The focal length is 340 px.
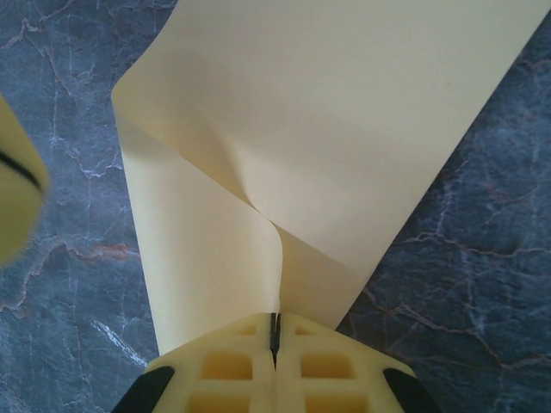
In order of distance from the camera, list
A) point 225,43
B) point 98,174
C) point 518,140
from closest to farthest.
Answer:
point 518,140 < point 225,43 < point 98,174

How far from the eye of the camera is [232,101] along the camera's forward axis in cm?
9.8

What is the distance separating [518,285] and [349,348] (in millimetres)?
39

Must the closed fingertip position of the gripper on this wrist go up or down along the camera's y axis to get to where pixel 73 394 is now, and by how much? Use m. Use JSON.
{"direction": "down", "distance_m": 0.041}

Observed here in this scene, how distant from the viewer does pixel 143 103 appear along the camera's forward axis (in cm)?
11.4

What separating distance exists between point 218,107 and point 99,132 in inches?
2.16

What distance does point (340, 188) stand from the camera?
0.282 ft

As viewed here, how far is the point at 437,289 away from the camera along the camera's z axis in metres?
0.078

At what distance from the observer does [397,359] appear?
8.2 cm

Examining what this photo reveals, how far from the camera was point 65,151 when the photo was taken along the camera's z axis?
0.436 ft

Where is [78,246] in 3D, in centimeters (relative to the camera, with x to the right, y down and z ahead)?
(-7.8, 1.7, 13.1)

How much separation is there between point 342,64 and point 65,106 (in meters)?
0.112

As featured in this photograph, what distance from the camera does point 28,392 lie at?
146 mm

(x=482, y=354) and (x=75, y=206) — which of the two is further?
(x=75, y=206)

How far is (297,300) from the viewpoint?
0.301 feet

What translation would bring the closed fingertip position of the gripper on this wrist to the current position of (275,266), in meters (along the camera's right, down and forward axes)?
(-0.001, -0.018, 0.000)

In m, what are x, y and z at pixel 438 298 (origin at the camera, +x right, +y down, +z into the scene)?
(0.037, 0.022, 0.078)

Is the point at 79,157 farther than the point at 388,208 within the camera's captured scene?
Yes

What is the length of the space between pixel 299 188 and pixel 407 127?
0.031m

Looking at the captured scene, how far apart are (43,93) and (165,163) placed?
0.075 meters

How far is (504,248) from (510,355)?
2.3 centimetres

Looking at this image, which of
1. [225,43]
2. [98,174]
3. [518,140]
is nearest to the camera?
[518,140]

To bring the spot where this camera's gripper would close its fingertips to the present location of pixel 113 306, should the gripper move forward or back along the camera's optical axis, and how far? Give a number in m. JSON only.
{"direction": "forward", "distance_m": 0.030}

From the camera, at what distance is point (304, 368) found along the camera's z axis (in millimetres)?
71

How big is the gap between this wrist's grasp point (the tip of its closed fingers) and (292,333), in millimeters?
16

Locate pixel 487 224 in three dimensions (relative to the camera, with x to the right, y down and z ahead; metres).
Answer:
(0.046, 0.005, 0.074)

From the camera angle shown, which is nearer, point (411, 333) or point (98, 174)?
point (411, 333)
